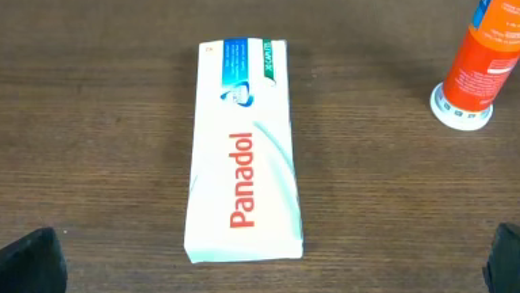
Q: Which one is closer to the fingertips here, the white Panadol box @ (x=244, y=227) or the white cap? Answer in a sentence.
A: The white Panadol box, it's closer.
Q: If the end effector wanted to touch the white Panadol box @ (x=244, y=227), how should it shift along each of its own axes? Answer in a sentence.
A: Go 15 mm left, 63 mm down and 75 mm forward.
